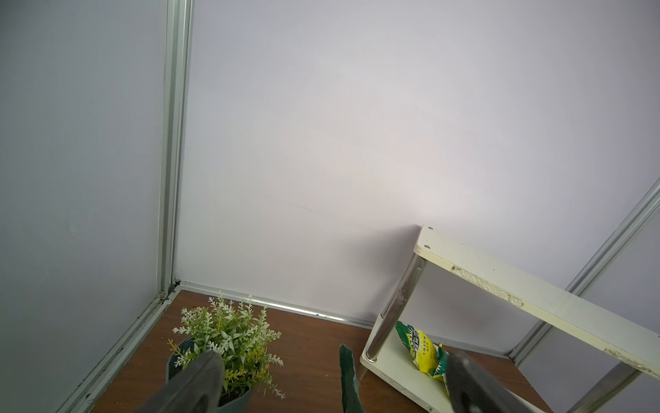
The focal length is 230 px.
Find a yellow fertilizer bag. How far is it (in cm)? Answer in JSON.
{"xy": [429, 357], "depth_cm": 54.9}
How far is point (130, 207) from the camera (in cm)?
42.7
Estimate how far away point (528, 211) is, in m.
0.614
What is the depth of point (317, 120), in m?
0.507
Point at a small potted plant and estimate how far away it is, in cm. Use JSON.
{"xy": [223, 330], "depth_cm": 33.9}
